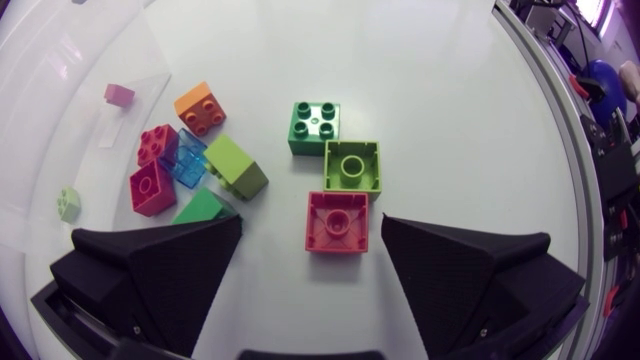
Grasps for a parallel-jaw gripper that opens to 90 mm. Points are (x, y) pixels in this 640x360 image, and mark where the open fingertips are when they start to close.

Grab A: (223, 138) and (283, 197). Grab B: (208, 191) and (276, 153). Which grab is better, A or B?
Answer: A

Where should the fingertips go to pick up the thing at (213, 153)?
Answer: [[208, 176], [279, 171]]

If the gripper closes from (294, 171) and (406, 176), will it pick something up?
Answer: Yes

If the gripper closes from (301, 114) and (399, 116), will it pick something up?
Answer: No

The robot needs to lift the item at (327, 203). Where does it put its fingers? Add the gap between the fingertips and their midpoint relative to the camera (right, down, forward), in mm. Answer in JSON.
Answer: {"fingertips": [[307, 175], [392, 174]], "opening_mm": 54, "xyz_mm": [25, 8, 140]}

